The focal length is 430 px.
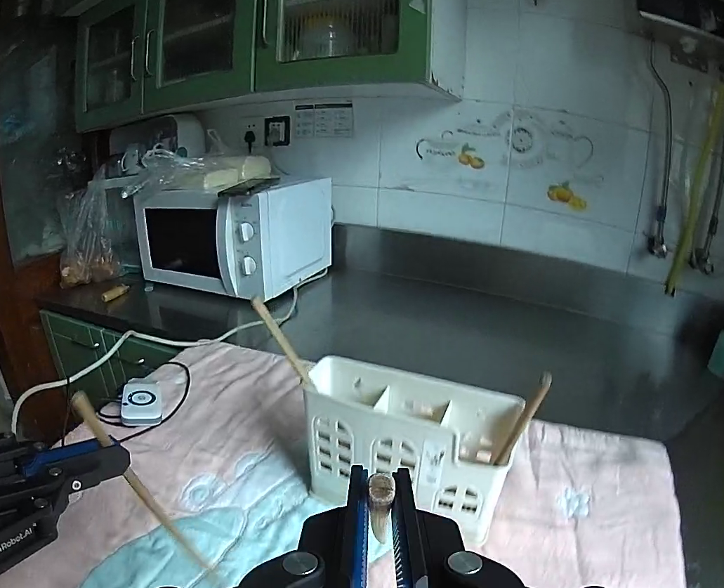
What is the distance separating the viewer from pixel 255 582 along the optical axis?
6.2 centimetres

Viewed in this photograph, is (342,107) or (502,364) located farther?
(342,107)

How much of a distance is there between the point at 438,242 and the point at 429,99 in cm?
37.5

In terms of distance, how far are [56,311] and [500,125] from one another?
50.90 inches

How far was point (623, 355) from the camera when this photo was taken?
2.591 feet

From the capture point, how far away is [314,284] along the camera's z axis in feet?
3.577

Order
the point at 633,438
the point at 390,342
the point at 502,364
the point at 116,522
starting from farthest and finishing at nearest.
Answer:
the point at 390,342 → the point at 502,364 → the point at 633,438 → the point at 116,522

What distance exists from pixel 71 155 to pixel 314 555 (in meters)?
1.637

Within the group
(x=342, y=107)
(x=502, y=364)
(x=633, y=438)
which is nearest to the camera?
(x=633, y=438)

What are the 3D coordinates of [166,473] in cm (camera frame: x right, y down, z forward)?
(-23.5, 20.3, 44.2)

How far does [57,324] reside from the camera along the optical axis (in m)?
1.056

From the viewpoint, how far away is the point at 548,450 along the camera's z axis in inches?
19.43

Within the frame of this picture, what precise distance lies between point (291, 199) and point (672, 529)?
0.922m

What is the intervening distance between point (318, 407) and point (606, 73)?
0.976m

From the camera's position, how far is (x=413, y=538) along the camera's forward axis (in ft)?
0.260

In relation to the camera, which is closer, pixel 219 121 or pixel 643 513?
pixel 643 513

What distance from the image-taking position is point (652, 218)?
86.4cm

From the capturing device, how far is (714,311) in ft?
2.707

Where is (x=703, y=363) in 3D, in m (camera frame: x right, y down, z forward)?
(0.795, 0.121, 0.767)

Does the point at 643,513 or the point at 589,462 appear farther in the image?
the point at 589,462

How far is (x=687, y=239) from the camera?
817mm

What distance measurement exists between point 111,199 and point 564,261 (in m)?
1.282

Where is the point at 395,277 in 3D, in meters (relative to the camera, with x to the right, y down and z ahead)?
(0.089, -0.043, 1.145)
